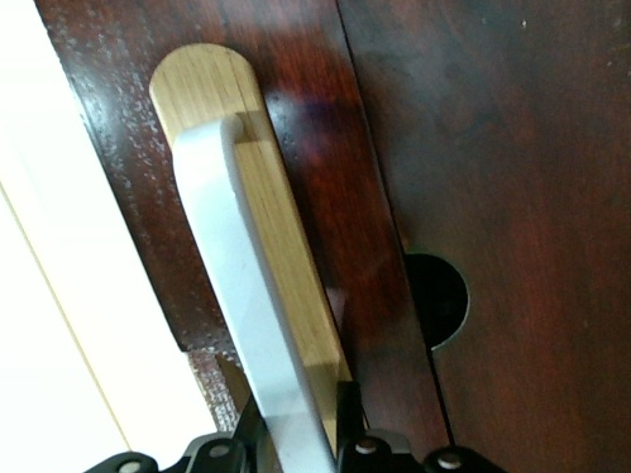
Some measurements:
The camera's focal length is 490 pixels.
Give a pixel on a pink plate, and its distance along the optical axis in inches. no pink plate visible
what is distance of pixel column 453, row 245 to the camera 7 inches
What is the distance between pixel column 483, row 450 and pixel column 516, row 253, measured point to point? 4 inches
How far from the camera would you say the pale wood strip is? 5 inches
